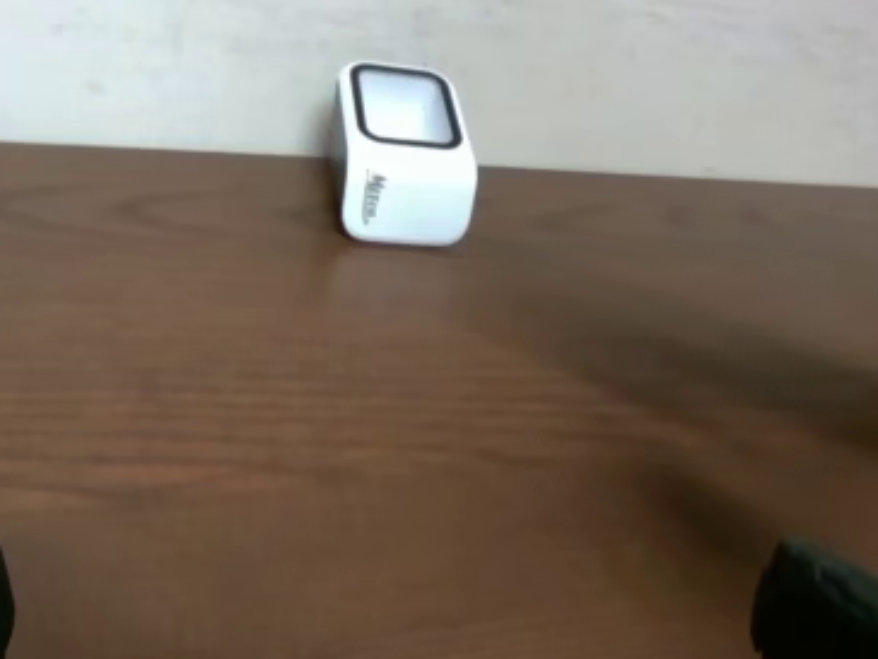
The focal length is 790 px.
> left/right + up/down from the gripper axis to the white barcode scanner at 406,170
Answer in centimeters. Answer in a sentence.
It's 1.8 centimeters to the right and 7.0 centimeters down in the gripper's frame.
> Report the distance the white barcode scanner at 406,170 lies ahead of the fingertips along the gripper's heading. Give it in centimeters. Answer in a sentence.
That'd be 41.4 centimeters.
